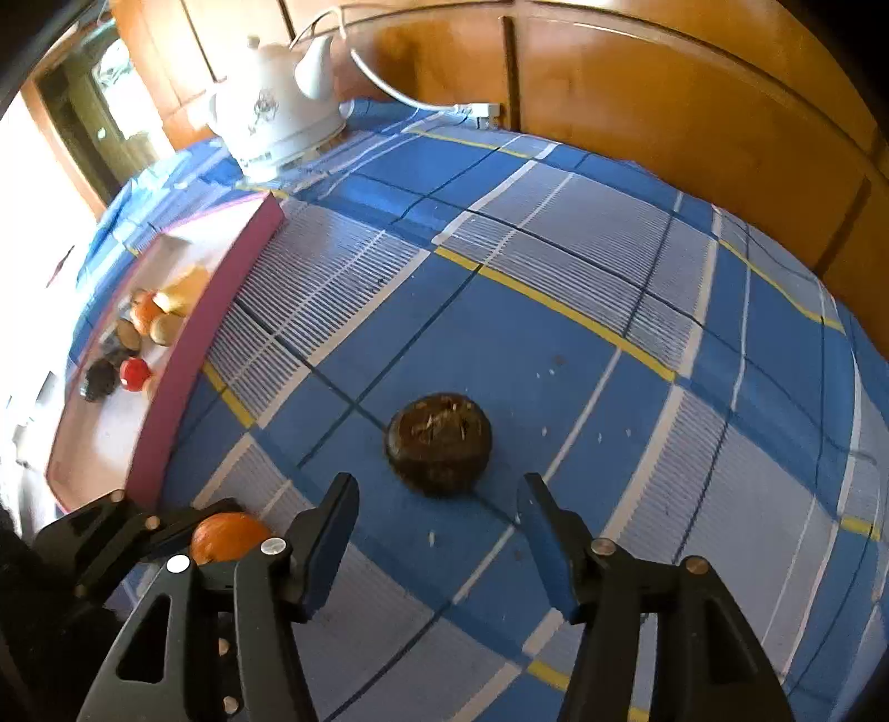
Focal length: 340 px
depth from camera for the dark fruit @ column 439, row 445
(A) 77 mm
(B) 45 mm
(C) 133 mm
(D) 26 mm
(C)
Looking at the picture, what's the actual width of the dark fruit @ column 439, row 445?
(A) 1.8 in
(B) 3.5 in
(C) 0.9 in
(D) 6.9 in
(A)
